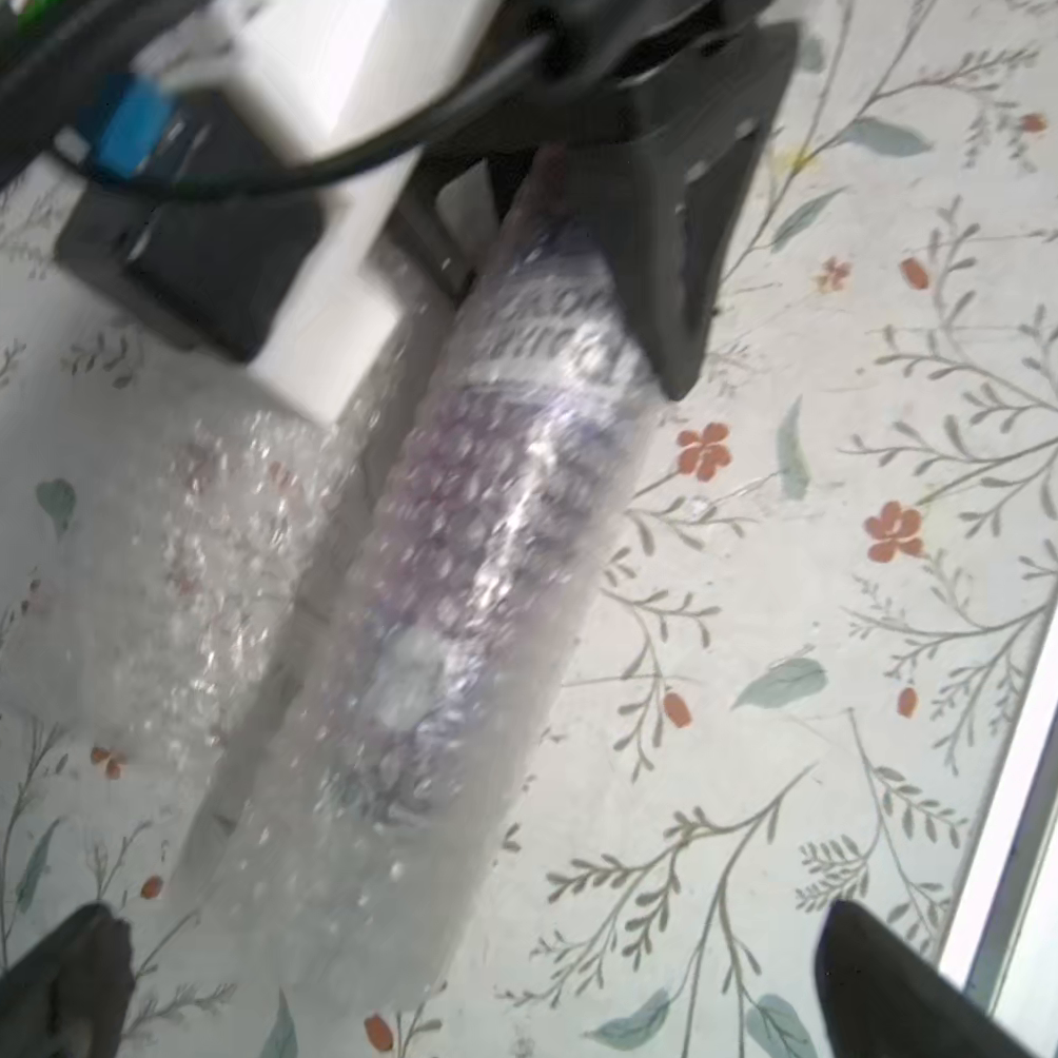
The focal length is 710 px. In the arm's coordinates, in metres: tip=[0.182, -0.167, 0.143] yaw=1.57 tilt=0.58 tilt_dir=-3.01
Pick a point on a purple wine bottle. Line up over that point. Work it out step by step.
Purple wine bottle: pixel (484, 518)
Spot straight below the gripper: (496, 780)
Gap right in the image ≈ -0.001 m
Gap up in the image ≈ 0.061 m
Image right, in the arm's axes = (cos(yaw), sin(yaw)) = (cos(1.57), sin(1.57)) = (0.001, 1.000)
Image up, in the arm's axes = (-sin(yaw), cos(yaw)) = (-1.000, 0.001)
Move = gap right * image right + gap up * image up = -0.001 * (0.001, 1.000) + 0.061 * (-1.000, 0.001) = (-0.061, -0.001) m
New position = tip + move = (0.182, -0.167) + (-0.061, -0.001) = (0.121, -0.168) m
Distance to move = sqrt((-0.061)^2 + (-0.001)^2) = 0.061 m
Lined up before the move (within 0.02 m)? 0.061 >= 0.02, so no
